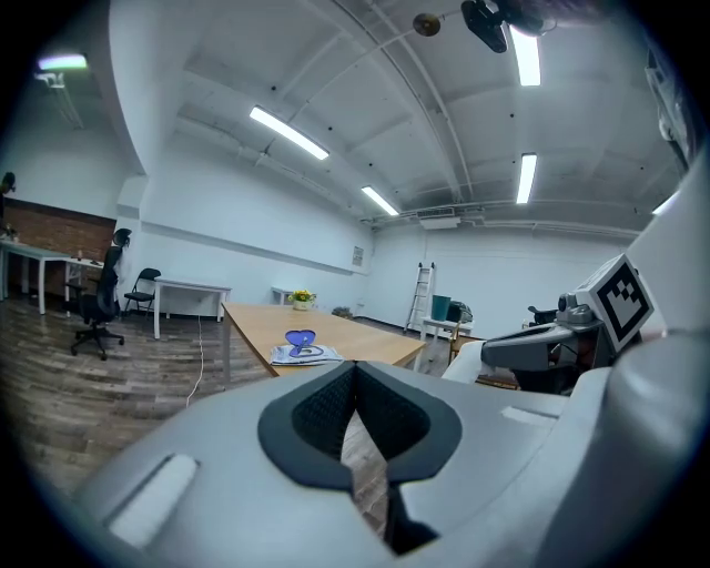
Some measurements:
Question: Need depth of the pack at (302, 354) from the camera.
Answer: About 0.47 meters

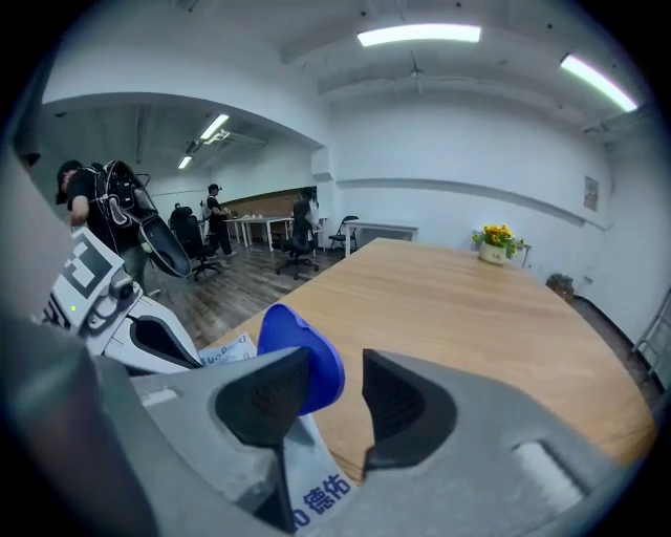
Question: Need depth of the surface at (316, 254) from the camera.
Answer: About 3.12 meters

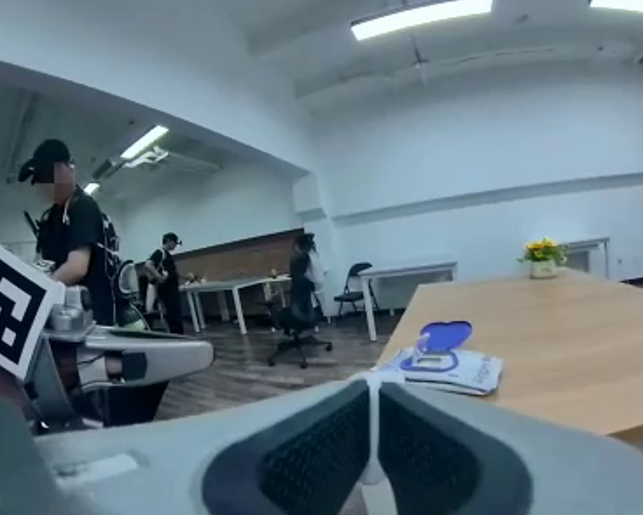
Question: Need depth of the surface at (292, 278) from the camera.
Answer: About 2.32 meters

